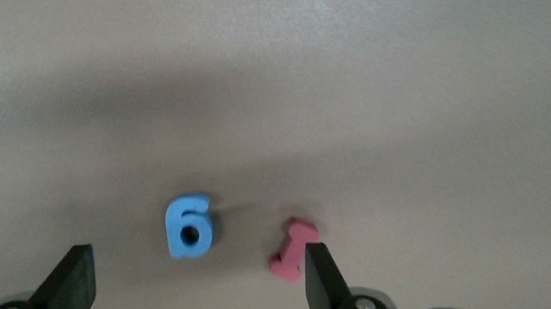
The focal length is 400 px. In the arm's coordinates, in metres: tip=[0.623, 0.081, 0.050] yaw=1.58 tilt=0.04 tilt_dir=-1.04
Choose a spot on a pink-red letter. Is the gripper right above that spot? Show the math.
Pink-red letter: pixel (291, 248)
Spot straight below the gripper: (208, 208)
Gap right in the image ≈ 0.044 m
Gap up in the image ≈ -0.023 m
Image right, in the arm's axes = (cos(yaw), sin(yaw)) = (cos(1.58), sin(1.58)) = (-0.009, 1.000)
Image up, in the arm's axes = (-sin(yaw), cos(yaw)) = (-1.000, -0.009)
Move = gap right * image right + gap up * image up = 0.044 * (-0.009, 1.000) + (-0.023) * (-1.000, -0.009) = (0.023, 0.044) m
Target = tip + move = (0.623, 0.081) + (0.023, 0.044) = (0.646, 0.125) m
Length of the move = sqrt(0.023^2 + 0.044^2) = 0.050 m
Lined up (within 0.02 m)? 0.050 >= 0.02, so no
